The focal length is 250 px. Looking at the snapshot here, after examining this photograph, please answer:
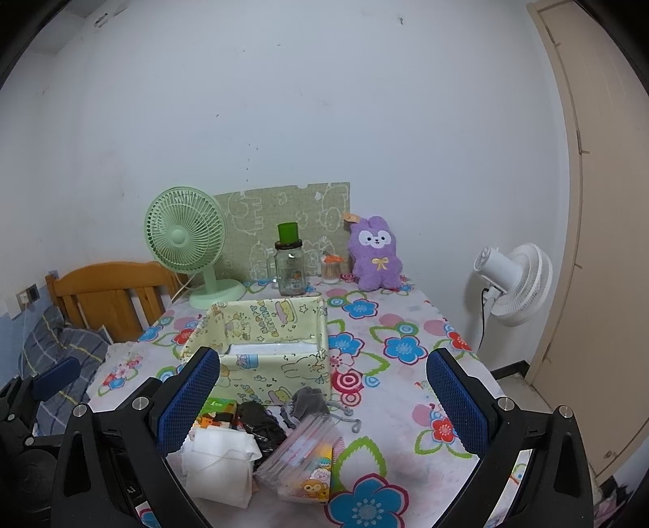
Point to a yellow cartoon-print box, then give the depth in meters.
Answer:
(268, 345), 0.437 meters

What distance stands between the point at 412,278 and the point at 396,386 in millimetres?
542

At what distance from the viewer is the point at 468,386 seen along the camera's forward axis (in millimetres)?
73

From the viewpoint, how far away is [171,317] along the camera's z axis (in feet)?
1.90

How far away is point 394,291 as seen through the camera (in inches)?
25.45

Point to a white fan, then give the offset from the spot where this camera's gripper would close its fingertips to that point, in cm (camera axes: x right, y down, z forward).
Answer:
(515, 284), offset (61.0, -1.6, 48.9)

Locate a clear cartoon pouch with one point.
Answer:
[302, 465]

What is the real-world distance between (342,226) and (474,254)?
0.51 m

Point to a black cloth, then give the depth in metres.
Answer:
(260,423), 0.256 metres

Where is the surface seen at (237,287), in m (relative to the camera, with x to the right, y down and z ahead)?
(-0.243, 0.027, 0.690)

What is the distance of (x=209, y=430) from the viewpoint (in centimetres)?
22.2

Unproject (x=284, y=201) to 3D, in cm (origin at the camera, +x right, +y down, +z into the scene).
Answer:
(-11.3, -22.9, 71.3)

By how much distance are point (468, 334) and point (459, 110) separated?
0.89 m

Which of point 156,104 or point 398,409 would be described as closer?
point 398,409

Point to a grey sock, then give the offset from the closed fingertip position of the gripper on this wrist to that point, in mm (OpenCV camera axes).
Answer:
[306,404], offset (-20, 115, 144)

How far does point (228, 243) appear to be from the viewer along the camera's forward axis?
0.75 m

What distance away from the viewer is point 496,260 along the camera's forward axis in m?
0.63

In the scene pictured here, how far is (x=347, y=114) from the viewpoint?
62.4 centimetres

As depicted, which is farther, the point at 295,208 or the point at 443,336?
the point at 295,208

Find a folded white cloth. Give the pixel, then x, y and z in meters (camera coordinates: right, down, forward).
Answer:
(219, 467), at (-0.107, 0.197, 0.189)

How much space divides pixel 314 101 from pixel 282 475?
829 mm

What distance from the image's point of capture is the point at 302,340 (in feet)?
1.44

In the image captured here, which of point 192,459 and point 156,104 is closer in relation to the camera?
point 192,459
